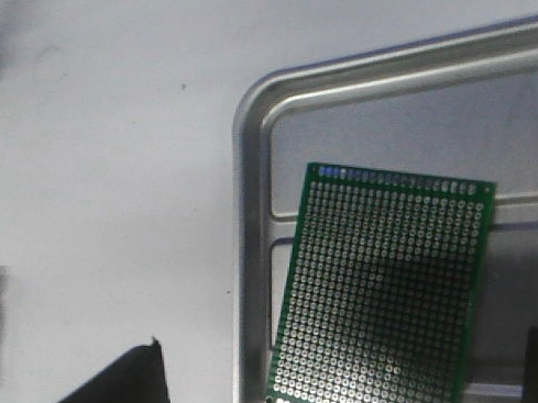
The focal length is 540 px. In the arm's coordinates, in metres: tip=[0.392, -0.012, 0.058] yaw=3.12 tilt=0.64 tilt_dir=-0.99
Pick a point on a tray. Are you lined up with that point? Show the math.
Tray: at (250, 255)
Going straight down, the gripper lands at: (409, 361)
Offset right in the picture ≈ -0.053 m
Offset up in the picture ≈ 0.035 m
Picture right, in the arm's axes = (cos(yaw), sin(yaw)) = (cos(3.12), sin(3.12)) = (-1.000, 0.022)
Picture up, in the arm's axes = (-sin(yaw), cos(yaw)) = (-0.022, -1.000)
Move = offset right · picture right + offset up · picture up = -0.053 · (-1.000, 0.022) + 0.035 · (-0.022, -1.000) = (0.052, -0.036) m
Target = tip + move = (0.392, -0.012) + (0.052, -0.036) = (0.444, -0.048) m
Length of the move = √(0.052² + (-0.036)²) = 0.063 m
Lined up (within 0.02 m)? 0.063 ≥ 0.02, so no
